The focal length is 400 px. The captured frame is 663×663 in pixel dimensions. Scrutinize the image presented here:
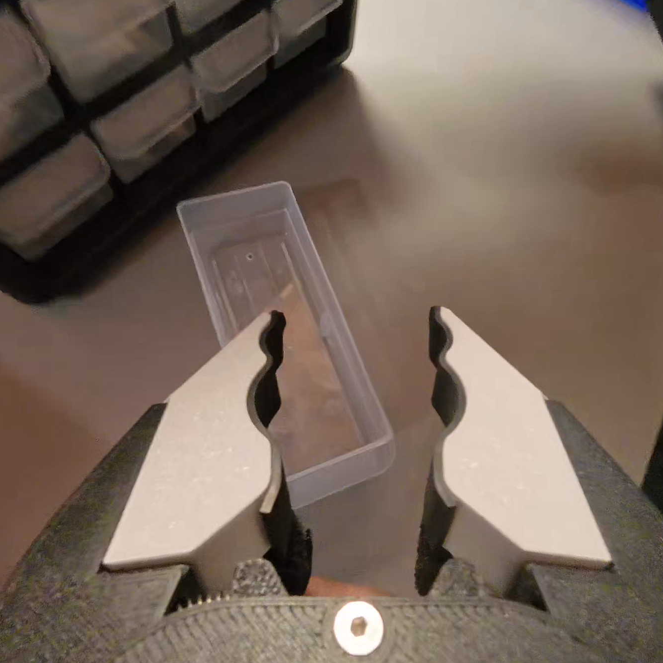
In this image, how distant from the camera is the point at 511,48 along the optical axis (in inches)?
13.09

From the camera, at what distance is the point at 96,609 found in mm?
56

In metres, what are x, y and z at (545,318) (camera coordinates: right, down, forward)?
(0.132, -0.007, 0.238)

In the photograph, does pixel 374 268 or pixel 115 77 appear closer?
pixel 115 77

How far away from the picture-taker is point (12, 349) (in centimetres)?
21.2

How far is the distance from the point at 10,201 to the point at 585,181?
13.17 inches

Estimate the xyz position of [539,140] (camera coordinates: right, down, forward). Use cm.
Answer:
(15.6, -14.0, 29.6)

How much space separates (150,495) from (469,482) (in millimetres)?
57

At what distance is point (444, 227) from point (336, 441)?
0.15m

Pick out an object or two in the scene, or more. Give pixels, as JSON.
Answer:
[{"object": "clear drawer", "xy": [242, 236]}]

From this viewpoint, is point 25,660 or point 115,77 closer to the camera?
point 25,660

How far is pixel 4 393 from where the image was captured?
0.667 feet

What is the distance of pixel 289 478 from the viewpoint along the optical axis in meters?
0.18

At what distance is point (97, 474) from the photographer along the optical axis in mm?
77

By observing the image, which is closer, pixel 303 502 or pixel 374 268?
pixel 303 502

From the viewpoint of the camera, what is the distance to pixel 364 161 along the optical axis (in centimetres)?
27.5

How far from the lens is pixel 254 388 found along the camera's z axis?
0.10 m
